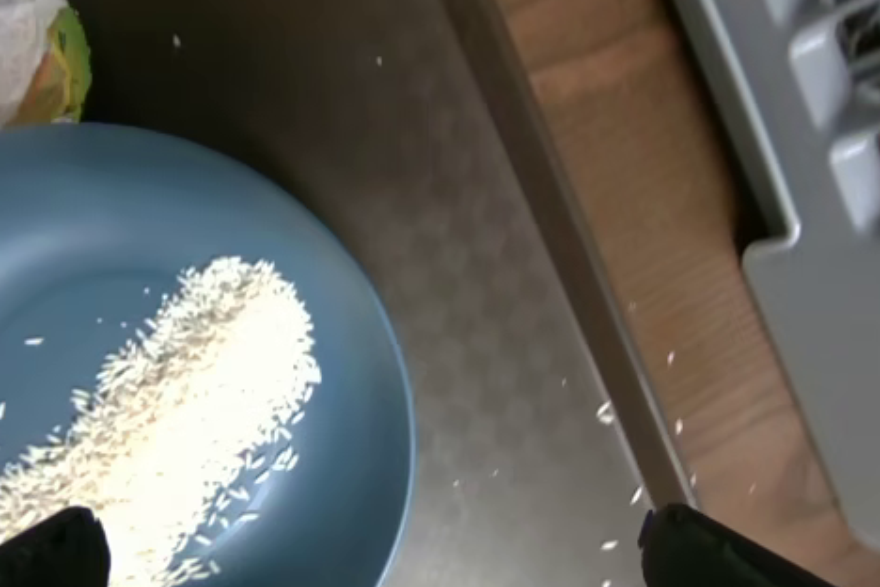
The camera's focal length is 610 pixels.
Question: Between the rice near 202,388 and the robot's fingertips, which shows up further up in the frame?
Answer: The rice near 202,388

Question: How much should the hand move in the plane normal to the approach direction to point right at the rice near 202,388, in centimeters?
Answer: Left by 6.4 cm; down by 5.3 cm

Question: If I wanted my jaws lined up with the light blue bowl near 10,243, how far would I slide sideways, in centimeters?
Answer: Left by 12.9 cm

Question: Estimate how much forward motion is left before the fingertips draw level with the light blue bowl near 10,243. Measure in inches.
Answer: 5.4 in

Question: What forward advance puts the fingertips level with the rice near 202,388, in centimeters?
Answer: 12.7 cm

